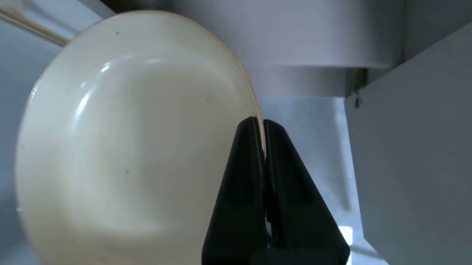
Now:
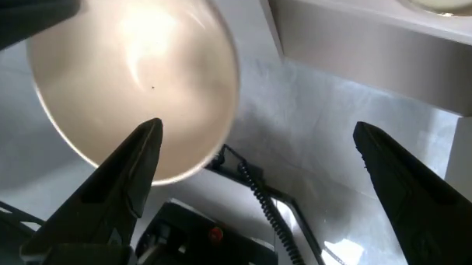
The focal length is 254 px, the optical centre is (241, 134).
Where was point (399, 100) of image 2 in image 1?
[307, 99]
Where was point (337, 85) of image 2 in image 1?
[260, 100]
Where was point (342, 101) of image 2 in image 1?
[267, 110]
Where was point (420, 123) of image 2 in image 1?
[326, 110]
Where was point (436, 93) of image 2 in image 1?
[322, 88]
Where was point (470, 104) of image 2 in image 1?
[345, 89]
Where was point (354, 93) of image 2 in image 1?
[273, 102]
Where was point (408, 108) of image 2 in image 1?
[315, 101]
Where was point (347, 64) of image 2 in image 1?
[257, 84]
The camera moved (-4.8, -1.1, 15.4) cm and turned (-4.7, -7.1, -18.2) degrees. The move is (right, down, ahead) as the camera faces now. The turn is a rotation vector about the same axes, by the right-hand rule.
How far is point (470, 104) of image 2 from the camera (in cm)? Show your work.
Same point in image 1: (345, 89)
Lens distortion: small
Without the rotation = (345, 89) rotated by (4.7, 7.1, 18.2) degrees = (398, 107)
Disparity in x = 398 − 470 = -72 px
Pixels from centre = 398 − 241 = 157 px
Depth = (focal length × move right − pixels from centre × move ahead) ÷ disparity = (254 × (-4.8) − 157 × 15.4) ÷ (-72) = (-1219.2 − 2417.8) ÷ (-72) = -3637 ÷ (-72) = 50.5 cm
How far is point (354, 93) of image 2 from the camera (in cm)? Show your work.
Same point in image 1: (273, 102)
Lens distortion: small
Without the rotation = (273, 102) rotated by (4.7, 7.1, 18.2) degrees = (318, 97)
Disparity in x = 318 − 354 = -36 px
Pixels from centre = 318 − 241 = 77 px
Depth = (focal length × move right − pixels from centre × move ahead) ÷ disparity = (254 × (-4.8) − 77 × 15.4) ÷ (-36) = (-1219.2 − 1185.8) ÷ (-36) = -2405 ÷ (-36) = 66.8 cm
